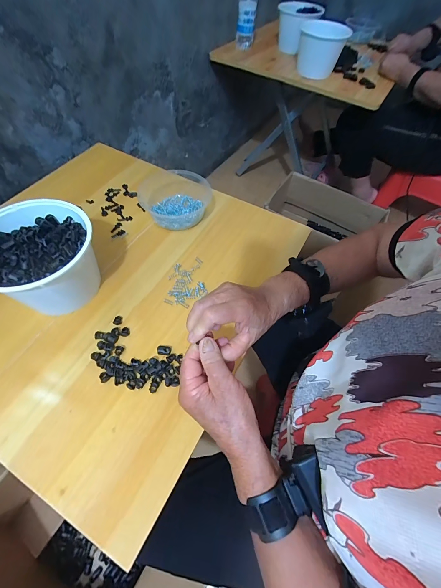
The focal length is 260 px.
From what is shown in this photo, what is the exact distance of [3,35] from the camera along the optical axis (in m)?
0.510

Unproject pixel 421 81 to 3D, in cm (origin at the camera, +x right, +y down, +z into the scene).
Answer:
(67.2, -71.1, 88.5)

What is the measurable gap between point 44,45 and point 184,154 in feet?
2.080

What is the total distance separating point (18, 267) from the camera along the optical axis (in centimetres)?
37.9

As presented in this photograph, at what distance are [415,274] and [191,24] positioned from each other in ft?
3.449

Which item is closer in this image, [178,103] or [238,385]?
[238,385]

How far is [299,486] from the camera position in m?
0.254

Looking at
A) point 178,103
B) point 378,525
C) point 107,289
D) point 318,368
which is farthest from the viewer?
point 178,103

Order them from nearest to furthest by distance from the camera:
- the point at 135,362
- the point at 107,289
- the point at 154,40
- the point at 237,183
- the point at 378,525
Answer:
the point at 378,525
the point at 135,362
the point at 107,289
the point at 154,40
the point at 237,183

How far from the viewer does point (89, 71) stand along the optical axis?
2.180ft

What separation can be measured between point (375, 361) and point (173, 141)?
44.71 inches

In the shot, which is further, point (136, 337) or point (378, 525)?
point (136, 337)

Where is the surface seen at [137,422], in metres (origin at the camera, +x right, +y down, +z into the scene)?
(-0.112, 0.174, 0.357)

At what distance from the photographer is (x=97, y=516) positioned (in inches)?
11.78

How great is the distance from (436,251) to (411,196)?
1.185 metres

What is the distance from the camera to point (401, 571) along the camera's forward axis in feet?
0.500

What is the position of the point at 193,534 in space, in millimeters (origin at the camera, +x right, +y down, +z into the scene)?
(-37, 327, 359)

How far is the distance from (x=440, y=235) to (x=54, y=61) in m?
0.831

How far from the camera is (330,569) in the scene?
23.6 cm

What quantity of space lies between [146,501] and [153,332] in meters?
0.218

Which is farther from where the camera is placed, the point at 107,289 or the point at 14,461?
the point at 107,289

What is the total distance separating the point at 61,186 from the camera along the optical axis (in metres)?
0.616

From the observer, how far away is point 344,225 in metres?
1.195
